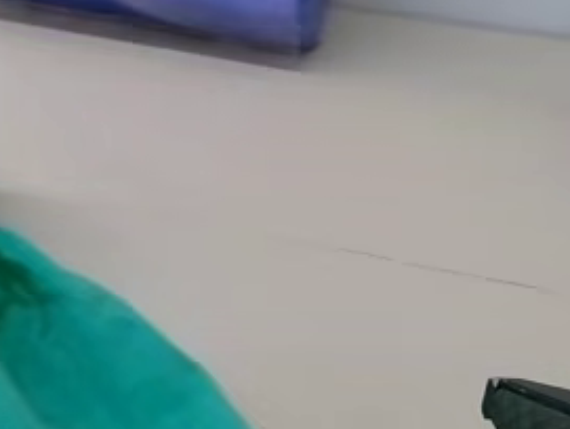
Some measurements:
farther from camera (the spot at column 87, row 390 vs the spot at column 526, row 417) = The spot at column 87, row 390.
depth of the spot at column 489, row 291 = 28.5 cm.
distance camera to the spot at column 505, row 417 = 10.6 cm.
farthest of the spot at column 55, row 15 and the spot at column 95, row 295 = The spot at column 55, row 15.
